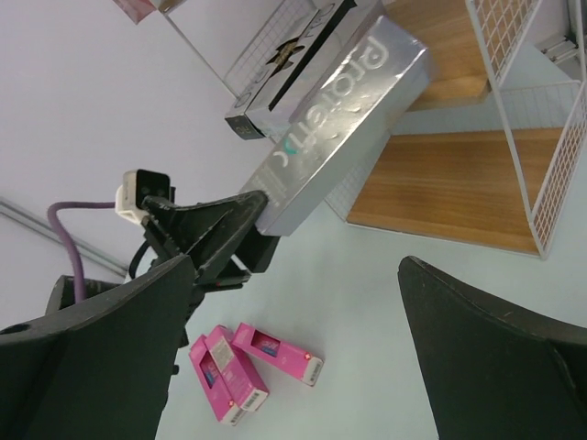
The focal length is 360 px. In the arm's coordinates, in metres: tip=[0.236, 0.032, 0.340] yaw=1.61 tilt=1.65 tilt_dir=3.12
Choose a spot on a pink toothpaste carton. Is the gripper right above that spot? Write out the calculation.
Pink toothpaste carton: at (229, 412)
Spot straight below the gripper: (501, 432)
Error right in the image ≈ -0.336 m
Error up in the image ≈ 0.069 m
Image right, in the arm's axes = (cos(yaw), sin(yaw)) = (cos(1.61), sin(1.61)) = (-0.039, 0.999)
Image up, in the arm's axes = (-sin(yaw), cos(yaw)) = (-0.999, -0.039)
Move = error right * image right + error up * image up = -0.336 * (-0.039, 0.999) + 0.069 * (-0.999, -0.039) = (-0.056, -0.338) m
New position = tip + move = (0.236, 0.032) + (-0.056, -0.338) = (0.180, -0.306) m
Length of the move = sqrt((-0.056)^2 + (-0.338)^2) = 0.343 m
Lined up (within 0.02 m)? 0.343 >= 0.02, so no
